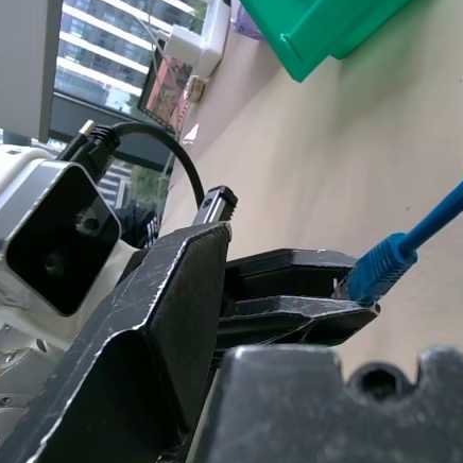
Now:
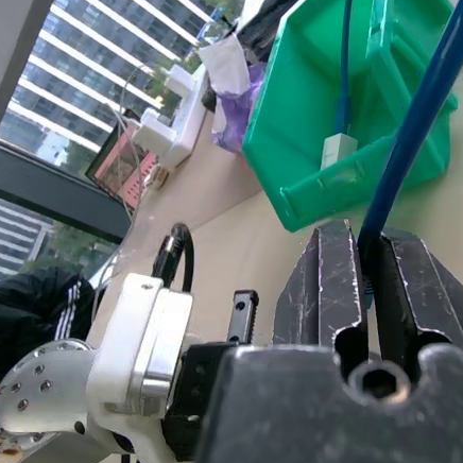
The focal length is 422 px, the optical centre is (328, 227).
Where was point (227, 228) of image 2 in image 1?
[255, 113]
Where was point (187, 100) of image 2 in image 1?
[212, 4]
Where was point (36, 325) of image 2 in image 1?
hidden
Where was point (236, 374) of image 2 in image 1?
on the gripper
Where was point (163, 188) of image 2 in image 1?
[201, 100]
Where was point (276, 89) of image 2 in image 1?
out of view
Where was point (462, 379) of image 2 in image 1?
on the gripper
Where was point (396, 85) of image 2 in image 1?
out of view
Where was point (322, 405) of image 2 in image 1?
on the gripper
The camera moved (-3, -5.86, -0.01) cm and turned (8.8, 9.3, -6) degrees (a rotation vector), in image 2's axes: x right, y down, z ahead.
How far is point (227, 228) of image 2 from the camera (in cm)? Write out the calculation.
In image 1: (255, 113)
Lens distortion: small
Corrected for the turn = (255, 113) rotated by (-8.8, -9.3, 6) degrees = (195, 167)
Disparity in y = 167 - 228 = -61 px
Pixels from centre = 167 - 227 = -60 px
Depth = (focal length × move down - pixels from centre × move ahead) / disparity = (422 × (-5.86) - (-60) × (-0.01)) / (-61) = (-2472.92 - 0.6) / (-61) = -2473.52 / (-61) = 40.5 cm
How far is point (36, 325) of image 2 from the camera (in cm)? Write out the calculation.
In image 1: hidden, so can't triangulate
Depth by eye ≈ 102.2 cm
